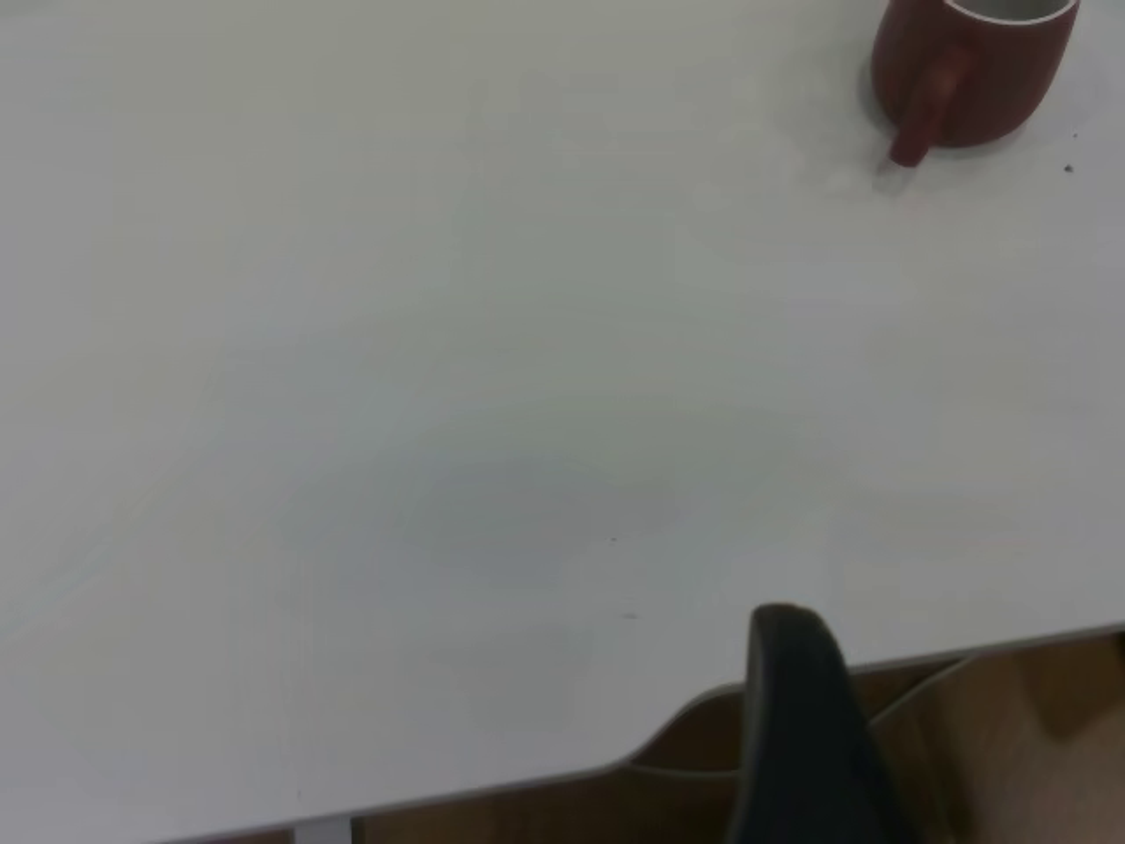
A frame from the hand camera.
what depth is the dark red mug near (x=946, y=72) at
19.9 inches
